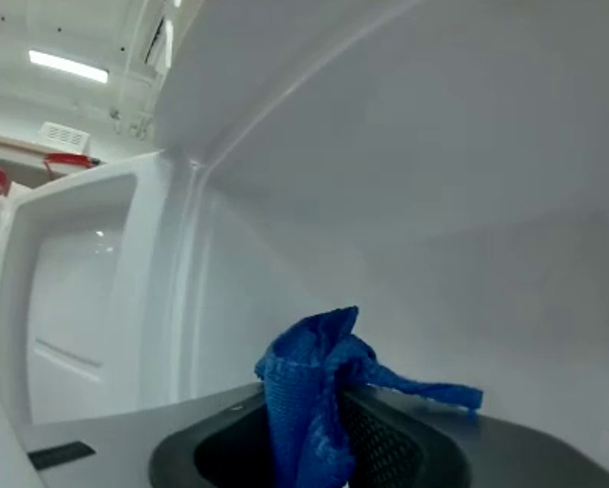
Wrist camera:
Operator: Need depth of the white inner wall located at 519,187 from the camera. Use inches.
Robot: Its depth is about 5.2 in.
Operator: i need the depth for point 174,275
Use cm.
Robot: It's 13.3 cm away.
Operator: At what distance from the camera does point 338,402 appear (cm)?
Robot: Estimated at 8.5 cm.
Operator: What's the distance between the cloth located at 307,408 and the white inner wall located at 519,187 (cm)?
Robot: About 20.1 cm apart.
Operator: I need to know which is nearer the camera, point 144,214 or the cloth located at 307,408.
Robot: Going with the cloth located at 307,408.
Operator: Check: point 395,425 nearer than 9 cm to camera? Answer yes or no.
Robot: Yes.
